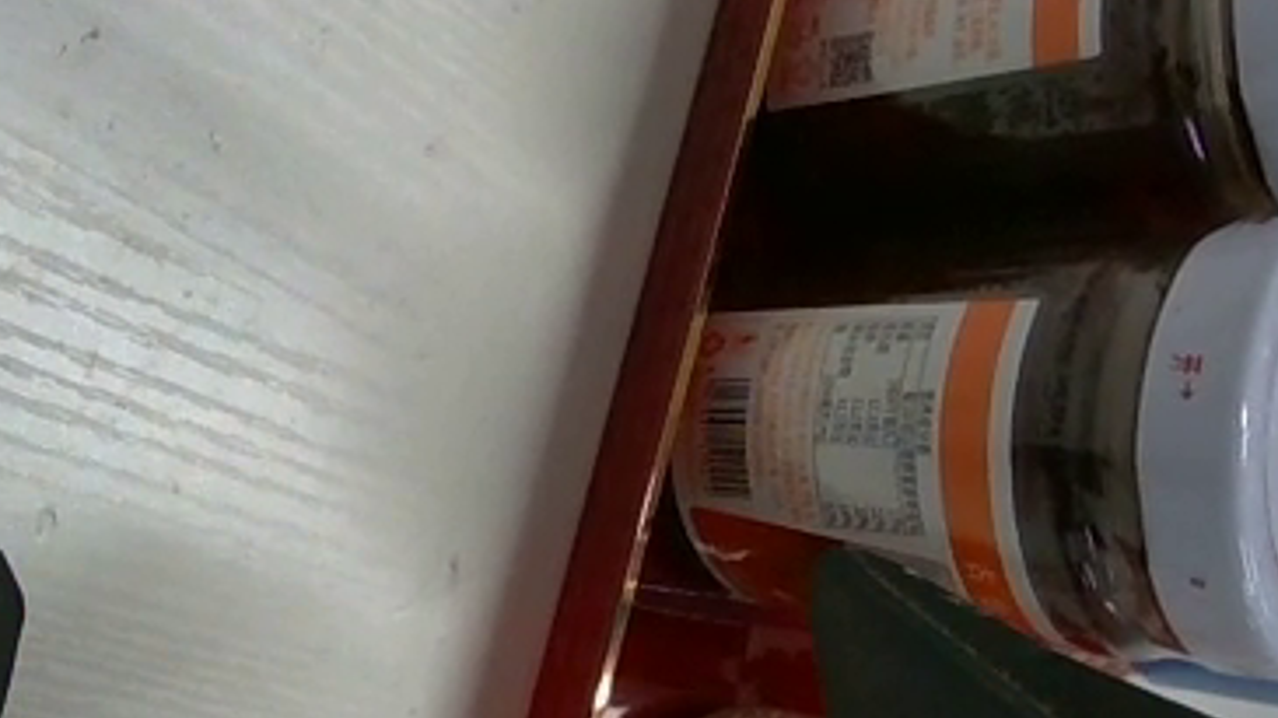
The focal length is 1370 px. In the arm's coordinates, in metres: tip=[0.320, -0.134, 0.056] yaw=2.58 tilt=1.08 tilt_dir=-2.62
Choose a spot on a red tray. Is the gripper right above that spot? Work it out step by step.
Red tray: pixel (653, 653)
Where the gripper would land: (202, 558)
Error right in the picture ≈ 0.089 m
Error up in the picture ≈ -0.021 m
Picture right, in the arm's axes = (cos(yaw), sin(yaw)) = (cos(2.58), sin(2.58)) = (-0.846, 0.533)
Picture up, in the arm's axes = (-sin(yaw), cos(yaw)) = (-0.533, -0.846)
Move = error right × picture right + error up × picture up = 0.089 × (-0.846, 0.533) + (-0.021) × (-0.533, -0.846) = (-0.064, 0.065) m
Goal = tip + move = (0.320, -0.134) + (-0.064, 0.065) = (0.256, -0.069) m
Length of the move = √((-0.064)² + 0.065²) = 0.091 m
Lined up (within 0.02 m)? 0.091 ≥ 0.02, so no
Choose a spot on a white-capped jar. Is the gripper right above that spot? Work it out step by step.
White-capped jar: pixel (1143, 460)
Where the gripper would land: (202, 558)
Error right in the picture ≈ 0.083 m
Error up in the picture ≈ 0.013 m
Picture right, in the arm's axes = (cos(yaw), sin(yaw)) = (cos(2.58), sin(2.58)) = (-0.846, 0.533)
Picture up, in the arm's axes = (-sin(yaw), cos(yaw)) = (-0.533, -0.846)
Move = error right × picture right + error up × picture up = 0.083 × (-0.846, 0.533) + 0.013 × (-0.533, -0.846) = (-0.077, 0.033) m
Goal = tip + move = (0.320, -0.134) + (-0.077, 0.033) = (0.243, -0.101) m
Length of the move = √((-0.077)² + 0.033²) = 0.084 m
Lined up (within 0.02 m)? 0.084 ≥ 0.02, so no
